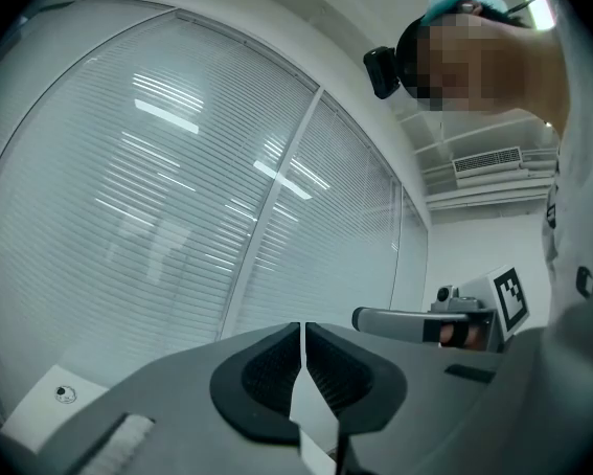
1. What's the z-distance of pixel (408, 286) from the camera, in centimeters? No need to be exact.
133 centimeters.
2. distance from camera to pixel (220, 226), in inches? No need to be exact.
20 inches.
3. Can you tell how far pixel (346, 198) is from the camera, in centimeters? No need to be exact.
87 centimeters.
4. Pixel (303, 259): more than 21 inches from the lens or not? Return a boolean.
True
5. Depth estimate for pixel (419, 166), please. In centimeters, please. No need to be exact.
205 centimeters.
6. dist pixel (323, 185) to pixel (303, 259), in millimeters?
388 millimeters.
